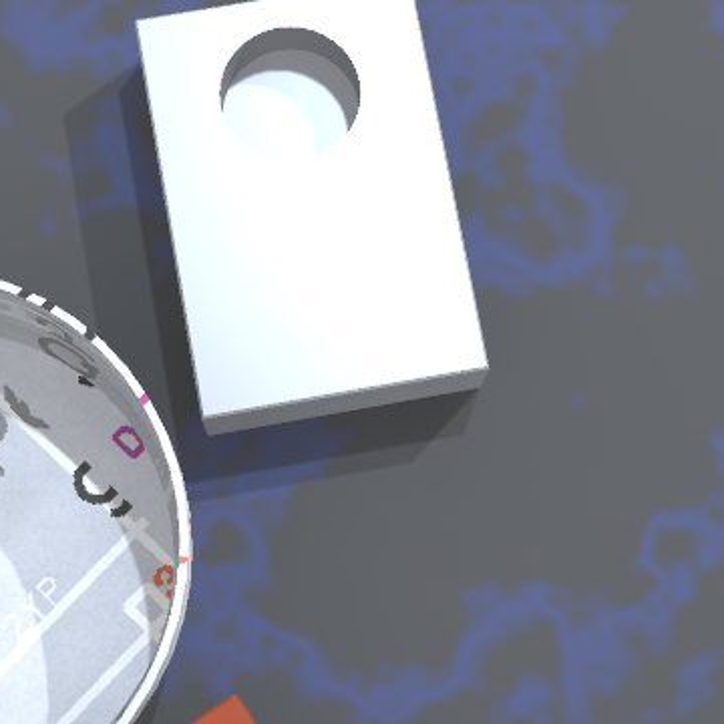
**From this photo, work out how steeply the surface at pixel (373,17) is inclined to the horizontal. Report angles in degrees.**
Approximately 0 deg.

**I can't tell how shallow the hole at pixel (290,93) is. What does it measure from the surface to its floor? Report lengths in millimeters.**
Approximately 11 mm.

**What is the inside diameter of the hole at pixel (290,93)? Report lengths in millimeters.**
Approximately 26 mm.

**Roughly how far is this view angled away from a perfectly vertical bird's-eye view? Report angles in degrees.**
Approximately 11 deg.

